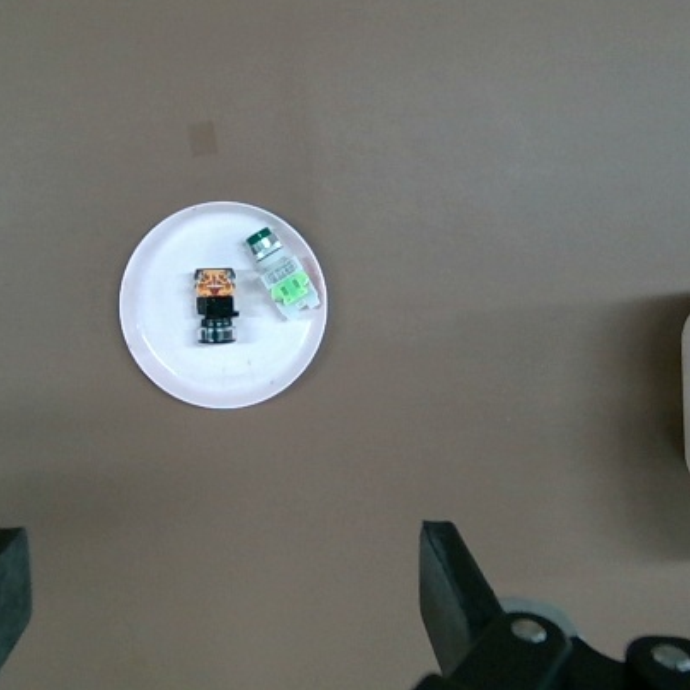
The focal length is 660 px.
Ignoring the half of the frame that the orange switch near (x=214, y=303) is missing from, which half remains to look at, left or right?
left

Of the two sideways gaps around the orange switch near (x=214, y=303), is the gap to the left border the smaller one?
yes

